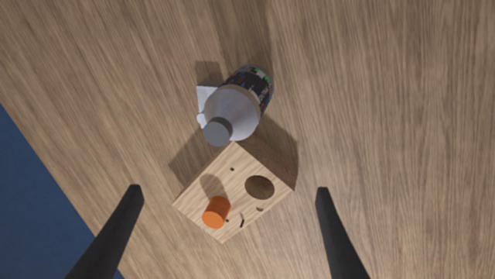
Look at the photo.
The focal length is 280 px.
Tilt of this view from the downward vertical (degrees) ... 34
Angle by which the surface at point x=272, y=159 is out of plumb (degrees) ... 0
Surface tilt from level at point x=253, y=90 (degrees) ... 90
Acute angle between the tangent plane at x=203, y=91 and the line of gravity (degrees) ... 90
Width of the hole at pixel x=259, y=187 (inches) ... 2
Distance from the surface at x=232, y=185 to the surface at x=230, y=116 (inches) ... 7
